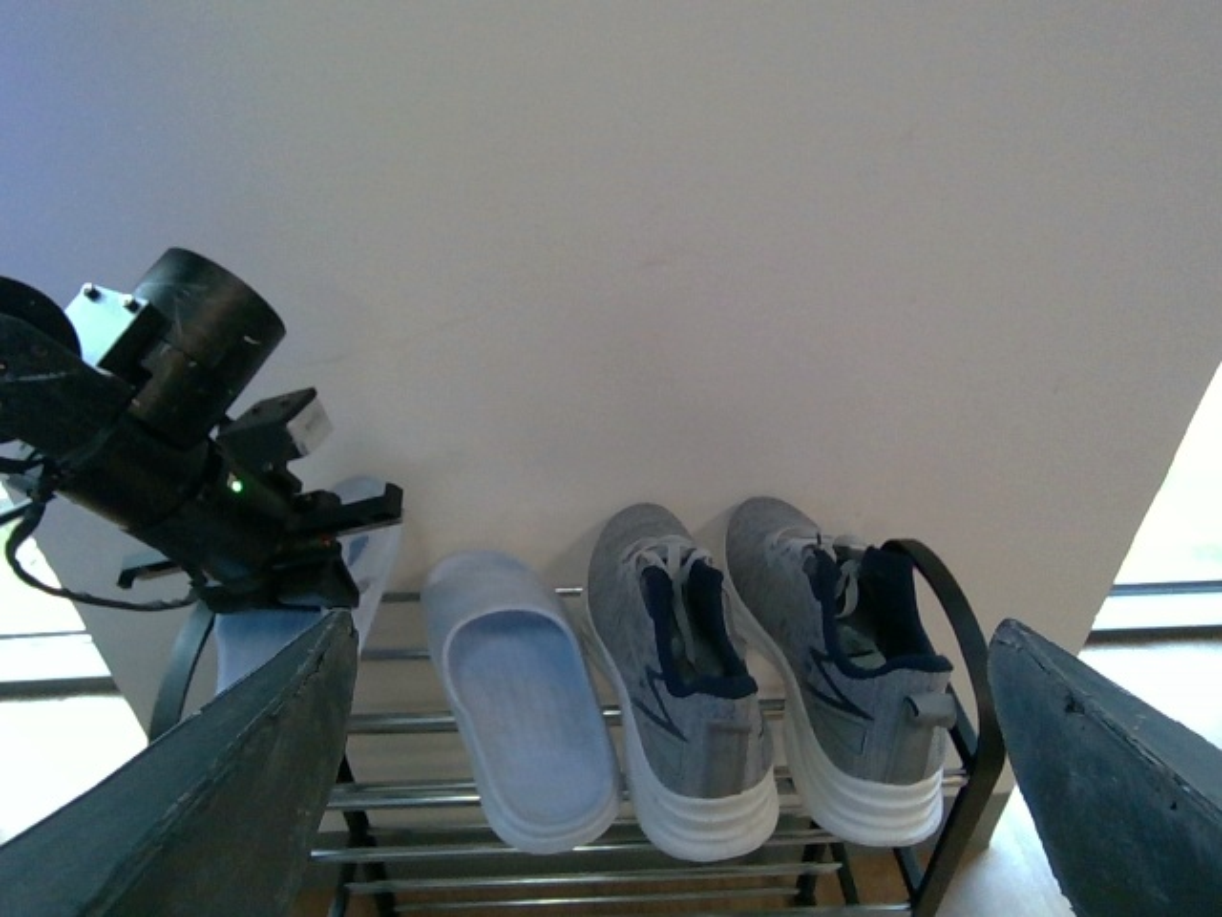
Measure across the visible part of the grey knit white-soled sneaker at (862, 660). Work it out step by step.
Real size: about 8.8 cm
Edges: (785, 688), (927, 637)
Size in the image = sqrt((927 - 785)^2 + (688 - 637)^2) = 151 px
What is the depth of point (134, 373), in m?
0.328
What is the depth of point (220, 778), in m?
0.069
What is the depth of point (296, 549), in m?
0.404
